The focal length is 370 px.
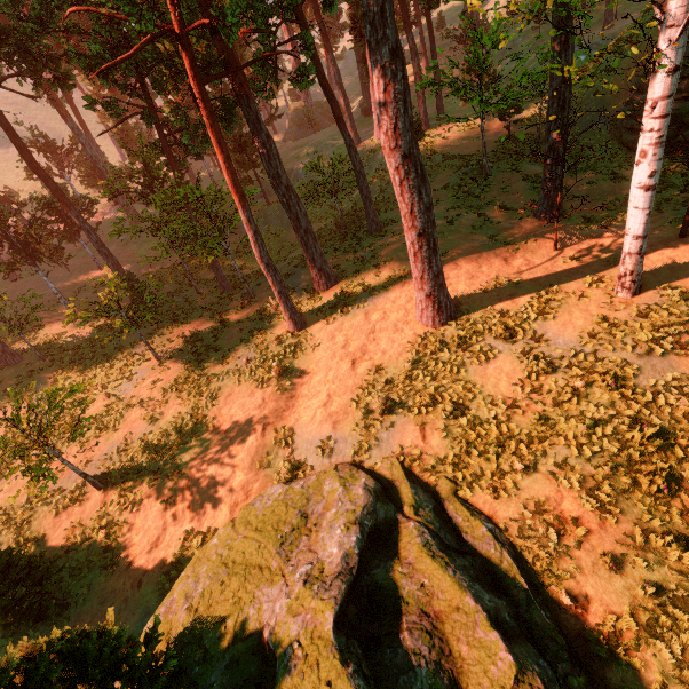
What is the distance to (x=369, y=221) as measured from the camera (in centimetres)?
2237

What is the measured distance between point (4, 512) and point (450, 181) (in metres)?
29.0

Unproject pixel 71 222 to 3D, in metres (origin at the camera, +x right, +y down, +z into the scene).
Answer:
(-24.03, -10.76, 32.10)

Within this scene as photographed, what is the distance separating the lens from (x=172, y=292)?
94.1 ft

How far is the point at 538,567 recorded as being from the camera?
7816mm

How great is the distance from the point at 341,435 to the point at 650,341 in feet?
31.9

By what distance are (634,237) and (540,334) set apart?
12.8 ft

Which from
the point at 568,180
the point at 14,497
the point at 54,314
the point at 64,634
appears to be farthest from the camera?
the point at 54,314

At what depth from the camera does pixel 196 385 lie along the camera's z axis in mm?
17431

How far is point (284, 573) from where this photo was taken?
775cm

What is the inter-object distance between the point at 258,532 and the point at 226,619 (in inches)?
83.3

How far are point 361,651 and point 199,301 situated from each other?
24782mm

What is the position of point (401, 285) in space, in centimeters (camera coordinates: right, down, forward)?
(266, -278, 1718)

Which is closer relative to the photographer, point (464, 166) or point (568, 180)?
point (568, 180)

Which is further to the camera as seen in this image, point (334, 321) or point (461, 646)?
point (334, 321)

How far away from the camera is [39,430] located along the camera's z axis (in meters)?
12.3

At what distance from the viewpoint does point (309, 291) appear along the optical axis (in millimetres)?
20193

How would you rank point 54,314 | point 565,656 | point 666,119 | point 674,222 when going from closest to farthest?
point 565,656
point 666,119
point 674,222
point 54,314

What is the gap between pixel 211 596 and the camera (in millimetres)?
8070

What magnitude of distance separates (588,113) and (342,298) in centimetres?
2230

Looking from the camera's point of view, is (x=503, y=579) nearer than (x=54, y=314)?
Yes

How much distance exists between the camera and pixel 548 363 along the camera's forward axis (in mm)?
11500

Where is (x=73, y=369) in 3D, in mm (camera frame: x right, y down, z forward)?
(-16788, 1507, 22680)
